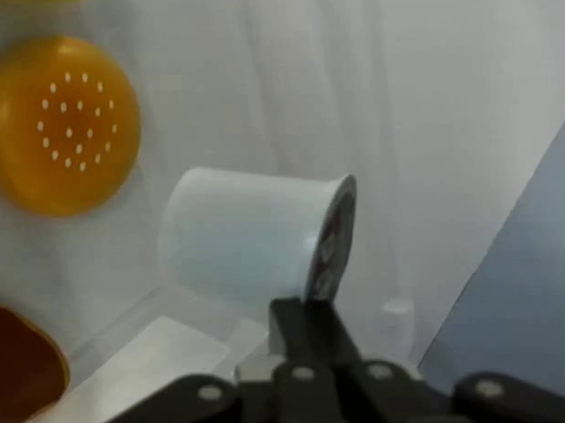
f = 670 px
Operator: If paint floods the photo upward from the bottom, does the orange toy bun stay clear of it longer than the capsule @ (237, 235)?
Robot: yes
Operator: If you number the objects in this photo along a horizontal line so that the orange toy bun gets a smaller number than the capsule @ (237, 235), do you start counting from the left or right?
Robot: left
Operator: Would a line sliding down from the top of the photo reach the orange toy bun before the capsule @ (237, 235)?
Robot: yes
Operator: Pushing it away from the image centre, which direction does the orange toy bun go: left or right?
Robot: left
